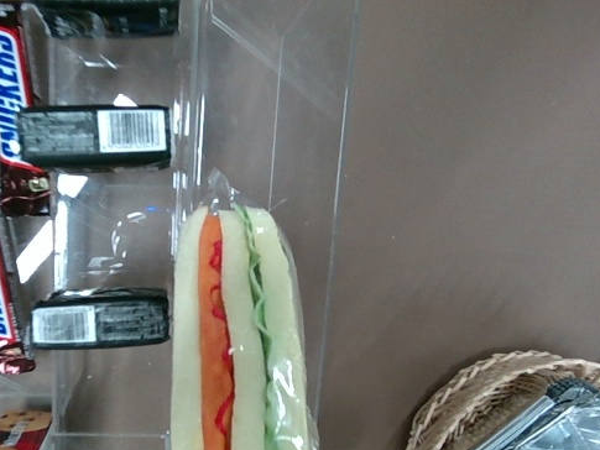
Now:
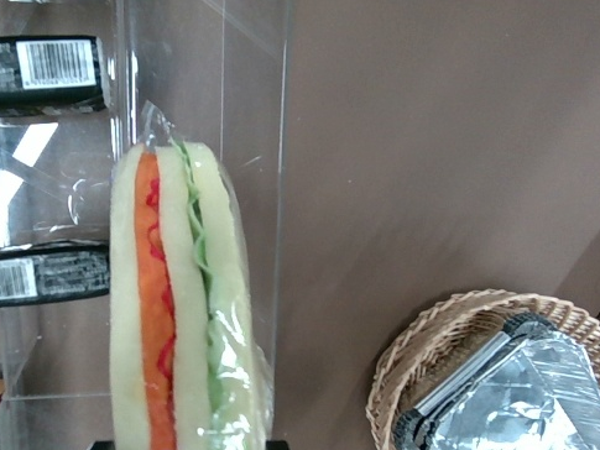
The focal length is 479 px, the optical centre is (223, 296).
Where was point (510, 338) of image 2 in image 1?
[554, 403]
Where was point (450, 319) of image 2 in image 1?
[492, 380]
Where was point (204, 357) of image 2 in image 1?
[261, 418]
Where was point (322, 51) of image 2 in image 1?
[371, 114]
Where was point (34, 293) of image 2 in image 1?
[93, 338]
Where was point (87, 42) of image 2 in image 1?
[160, 112]
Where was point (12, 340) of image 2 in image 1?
[59, 375]
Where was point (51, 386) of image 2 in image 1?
[93, 423]
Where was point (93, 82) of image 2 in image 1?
[163, 147]
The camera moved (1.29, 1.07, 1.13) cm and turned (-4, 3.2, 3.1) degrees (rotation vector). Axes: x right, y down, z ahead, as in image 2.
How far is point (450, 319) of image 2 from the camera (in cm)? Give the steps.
Match in image 1: (492, 380)
Lens distortion: small
With the camera's turn undone = (492, 380) rotated by (4, -3.2, -3.1) degrees = (459, 331)
Shift in y = 331 - 319 = 12 px
Pixels from centre = 331 - 296 = 35 px
Depth = (focal length * move down - pixels from centre * move ahead) / shift = (479 * 1.07 - 35 * 1.13) / 12 = (512.53 - 39.55) / 12 = 472.98 / 12 = 39.4 cm
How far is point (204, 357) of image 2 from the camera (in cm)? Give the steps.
Match in image 1: (261, 418)
Lens distortion: small
With the camera's turn undone = (261, 418) rotated by (4, -3.2, -3.1) degrees = (239, 381)
Shift in x = 239 - 204 = 35 px
Pixels from centre = 239 - 223 = 16 px
Depth = (focal length * move right - pixels from centre * move ahead) / shift = (479 * 1.29 - 16 * 1.13) / 35 = (617.91 - 18.08) / 35 = 599.83 / 35 = 17.1 cm
